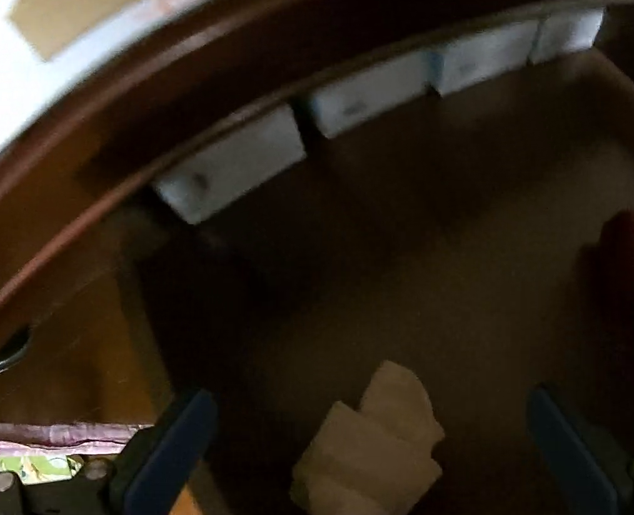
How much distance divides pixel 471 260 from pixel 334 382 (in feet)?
0.340

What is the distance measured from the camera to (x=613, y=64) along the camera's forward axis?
0.247m

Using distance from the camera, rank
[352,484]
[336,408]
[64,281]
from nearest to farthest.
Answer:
[352,484] < [336,408] < [64,281]

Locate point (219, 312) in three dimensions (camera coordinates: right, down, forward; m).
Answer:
(-0.059, 0.032, 0.223)

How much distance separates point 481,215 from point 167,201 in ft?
0.631

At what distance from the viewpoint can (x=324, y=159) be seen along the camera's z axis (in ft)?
0.826

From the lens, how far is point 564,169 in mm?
217

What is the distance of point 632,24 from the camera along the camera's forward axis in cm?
19.8

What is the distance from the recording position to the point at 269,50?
0.381 feet

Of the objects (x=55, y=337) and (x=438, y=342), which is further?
(x=55, y=337)

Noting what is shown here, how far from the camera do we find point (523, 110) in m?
0.241

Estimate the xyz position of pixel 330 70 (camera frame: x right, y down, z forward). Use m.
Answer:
(0.003, -0.076, 0.142)

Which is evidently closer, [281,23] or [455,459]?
[281,23]

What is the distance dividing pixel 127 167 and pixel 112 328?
0.514 feet

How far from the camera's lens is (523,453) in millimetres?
160

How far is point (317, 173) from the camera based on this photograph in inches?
9.78

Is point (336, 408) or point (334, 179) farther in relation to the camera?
point (334, 179)

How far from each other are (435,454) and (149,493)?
150mm

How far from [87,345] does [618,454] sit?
0.994 ft

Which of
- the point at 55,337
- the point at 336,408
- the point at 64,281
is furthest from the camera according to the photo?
the point at 55,337

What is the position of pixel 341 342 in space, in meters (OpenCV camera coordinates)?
(0.013, 0.046, 0.203)

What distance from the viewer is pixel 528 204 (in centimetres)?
21.3

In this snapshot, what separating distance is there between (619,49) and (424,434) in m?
0.365
